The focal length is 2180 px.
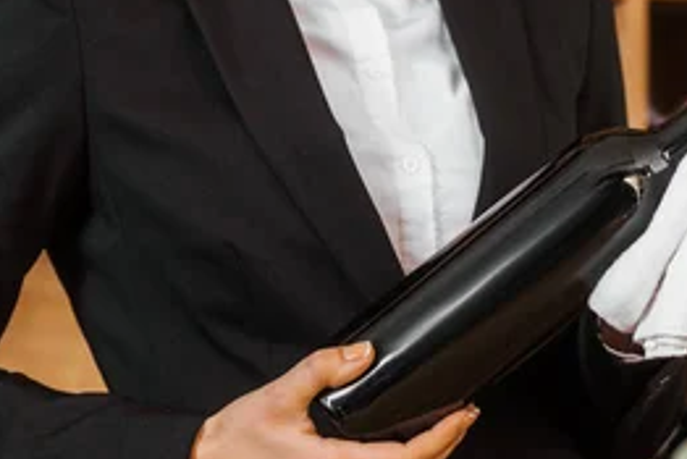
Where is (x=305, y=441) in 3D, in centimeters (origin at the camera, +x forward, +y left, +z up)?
(109, 2, -11)

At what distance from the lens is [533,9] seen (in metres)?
1.45

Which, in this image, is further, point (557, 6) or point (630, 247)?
point (557, 6)

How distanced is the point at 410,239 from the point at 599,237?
23cm

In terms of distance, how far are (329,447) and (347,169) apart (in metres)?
0.23

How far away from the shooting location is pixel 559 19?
146 cm

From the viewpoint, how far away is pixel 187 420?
1.17 metres

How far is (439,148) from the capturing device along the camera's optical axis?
1.37 meters

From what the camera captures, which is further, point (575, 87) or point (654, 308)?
point (575, 87)

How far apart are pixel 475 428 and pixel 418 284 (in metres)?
0.25

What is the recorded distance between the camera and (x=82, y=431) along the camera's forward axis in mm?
1189

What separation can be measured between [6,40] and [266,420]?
304mm

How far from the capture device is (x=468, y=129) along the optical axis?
138 centimetres

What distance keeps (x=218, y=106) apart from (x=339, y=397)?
0.88ft

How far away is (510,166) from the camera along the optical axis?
4.38 ft

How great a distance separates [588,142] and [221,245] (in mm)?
245

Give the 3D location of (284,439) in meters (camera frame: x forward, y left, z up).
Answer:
(1.10, 0.03, -0.11)

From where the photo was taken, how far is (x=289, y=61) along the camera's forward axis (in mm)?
1295

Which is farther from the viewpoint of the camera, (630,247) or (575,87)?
(575,87)

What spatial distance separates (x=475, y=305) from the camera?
43.3 inches

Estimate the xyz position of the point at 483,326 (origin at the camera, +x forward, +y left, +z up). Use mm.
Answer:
(1104, -71, -49)
